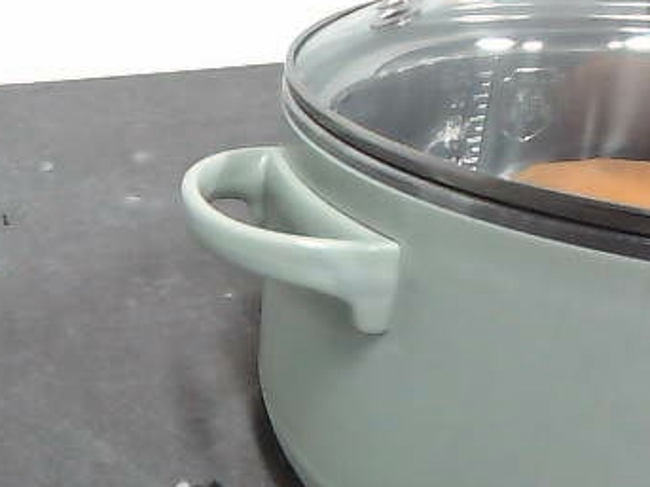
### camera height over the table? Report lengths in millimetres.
It's 210 millimeters up.

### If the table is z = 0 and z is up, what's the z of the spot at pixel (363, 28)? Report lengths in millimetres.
Its height is 139 millimeters.

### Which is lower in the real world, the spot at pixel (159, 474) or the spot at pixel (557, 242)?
The spot at pixel (159, 474) is lower.

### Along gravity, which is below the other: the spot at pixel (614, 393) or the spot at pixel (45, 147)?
The spot at pixel (45, 147) is lower.

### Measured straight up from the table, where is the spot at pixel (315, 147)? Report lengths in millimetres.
Its height is 129 millimeters.

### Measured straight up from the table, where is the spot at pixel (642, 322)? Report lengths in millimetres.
It's 119 millimeters up.

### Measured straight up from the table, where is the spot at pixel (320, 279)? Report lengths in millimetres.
Its height is 112 millimeters.

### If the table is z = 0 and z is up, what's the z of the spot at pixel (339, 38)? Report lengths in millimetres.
It's 139 millimeters up.

